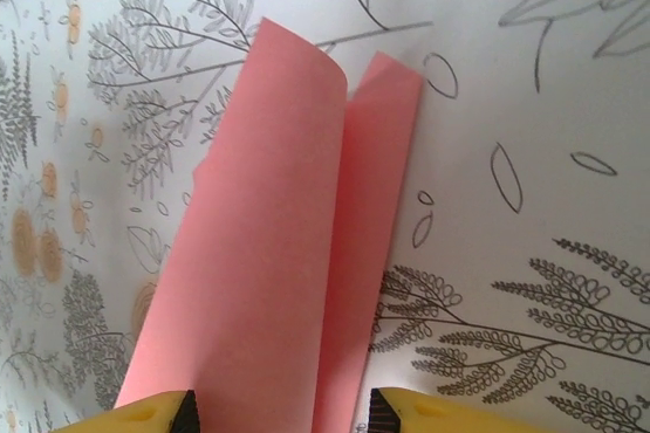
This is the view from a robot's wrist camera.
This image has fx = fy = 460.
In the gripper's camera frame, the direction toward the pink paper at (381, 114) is up.
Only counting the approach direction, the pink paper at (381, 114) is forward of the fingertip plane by three centimetres.
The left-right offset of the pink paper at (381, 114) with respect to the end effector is two centimetres to the right.
